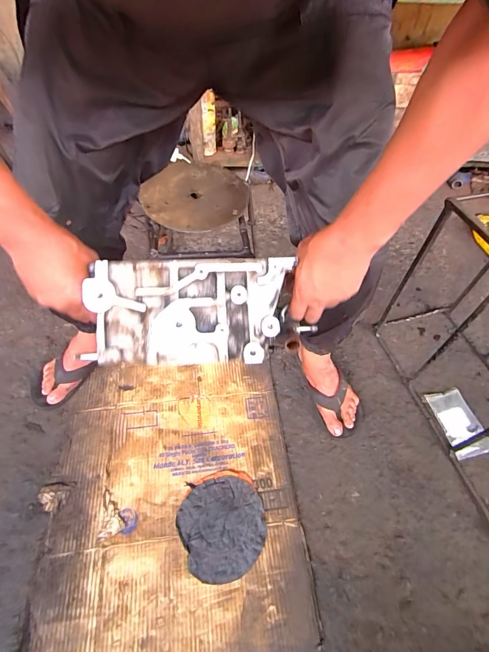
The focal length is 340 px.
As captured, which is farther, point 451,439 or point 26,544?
point 451,439

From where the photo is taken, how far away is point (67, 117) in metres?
0.409

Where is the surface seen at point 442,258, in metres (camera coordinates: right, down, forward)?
(0.648, -0.221, 1.111)

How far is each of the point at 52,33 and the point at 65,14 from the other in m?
0.024

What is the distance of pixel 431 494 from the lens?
27.82 inches

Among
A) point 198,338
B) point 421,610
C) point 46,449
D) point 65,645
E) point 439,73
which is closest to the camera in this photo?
point 439,73

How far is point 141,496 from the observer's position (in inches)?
26.44

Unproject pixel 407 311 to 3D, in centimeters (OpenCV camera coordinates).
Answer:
(47.4, -4.2, 98.7)

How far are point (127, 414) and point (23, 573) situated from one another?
0.312 meters

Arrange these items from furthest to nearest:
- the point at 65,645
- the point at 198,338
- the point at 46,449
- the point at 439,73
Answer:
the point at 46,449 → the point at 65,645 → the point at 198,338 → the point at 439,73

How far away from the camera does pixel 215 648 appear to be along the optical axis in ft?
1.798

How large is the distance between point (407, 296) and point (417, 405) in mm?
339

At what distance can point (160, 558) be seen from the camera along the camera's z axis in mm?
617

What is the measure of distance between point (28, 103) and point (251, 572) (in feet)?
2.582

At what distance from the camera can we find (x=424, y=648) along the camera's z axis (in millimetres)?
577

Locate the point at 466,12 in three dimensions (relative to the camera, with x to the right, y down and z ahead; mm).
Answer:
(150, -212, 230)

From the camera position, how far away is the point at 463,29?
0.231 metres

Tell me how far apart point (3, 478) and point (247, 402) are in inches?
20.46

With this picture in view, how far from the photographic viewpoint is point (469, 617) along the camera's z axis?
1.975 ft

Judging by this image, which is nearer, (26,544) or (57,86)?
(57,86)

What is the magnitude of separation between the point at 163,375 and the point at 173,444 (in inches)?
6.75

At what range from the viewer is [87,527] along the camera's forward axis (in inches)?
25.28

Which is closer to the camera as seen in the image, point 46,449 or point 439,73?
point 439,73
